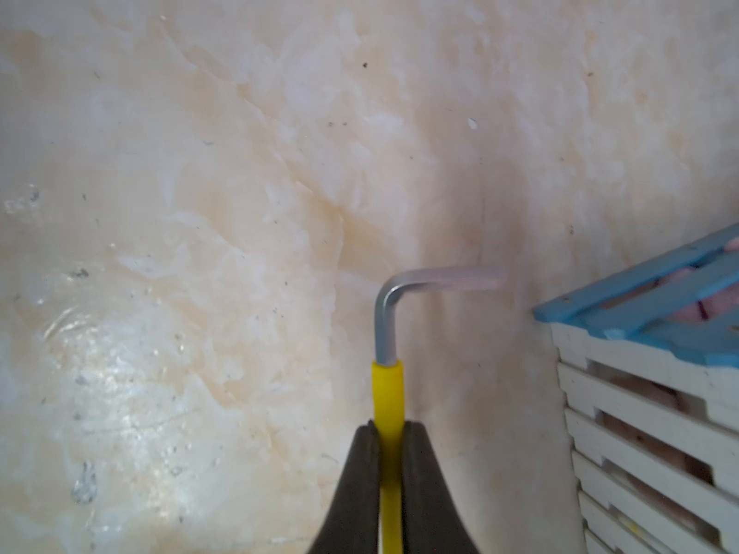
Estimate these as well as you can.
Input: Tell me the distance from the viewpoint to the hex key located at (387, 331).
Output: 87 mm
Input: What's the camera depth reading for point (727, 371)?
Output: 122 mm
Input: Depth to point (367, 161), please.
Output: 160 mm
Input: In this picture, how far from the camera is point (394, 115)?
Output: 163 mm
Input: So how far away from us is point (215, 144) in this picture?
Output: 140 mm
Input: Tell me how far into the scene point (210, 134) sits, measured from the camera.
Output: 139 mm
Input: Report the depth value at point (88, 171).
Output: 129 mm
